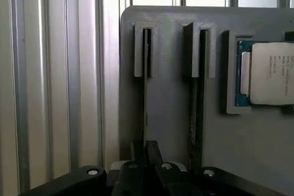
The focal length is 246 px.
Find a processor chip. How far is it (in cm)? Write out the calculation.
Location: (272, 73)
Endpoints: (276, 104), (279, 42)
Size in the image = √((279 − 276)² + (104 − 42)²) = 62 px
Actual size ≈ 4.2 cm
Depth = focal length × actual size / size in the image = 246 × 4.2 / 62 = 16.7 cm
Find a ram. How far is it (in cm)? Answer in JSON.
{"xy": [145, 87], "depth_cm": 16.3}
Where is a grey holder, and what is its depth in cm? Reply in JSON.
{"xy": [261, 144], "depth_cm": 18.2}
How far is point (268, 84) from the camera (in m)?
0.166
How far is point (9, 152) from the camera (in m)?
0.184
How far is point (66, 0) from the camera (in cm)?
18.1
